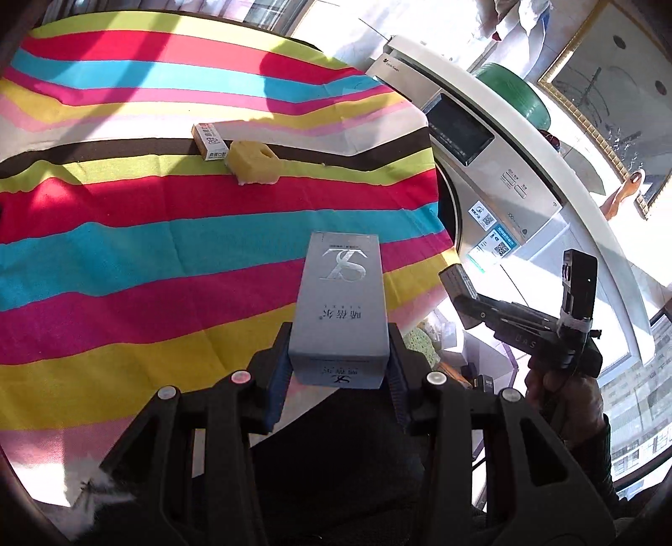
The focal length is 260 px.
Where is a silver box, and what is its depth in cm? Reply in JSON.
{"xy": [339, 308], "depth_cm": 11.4}
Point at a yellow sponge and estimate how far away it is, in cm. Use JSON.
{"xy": [252, 162], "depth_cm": 25.1}
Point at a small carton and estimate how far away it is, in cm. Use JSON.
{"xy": [209, 140], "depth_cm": 26.0}
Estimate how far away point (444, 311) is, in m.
0.543
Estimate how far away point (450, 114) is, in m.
0.469
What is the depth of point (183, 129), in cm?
27.4
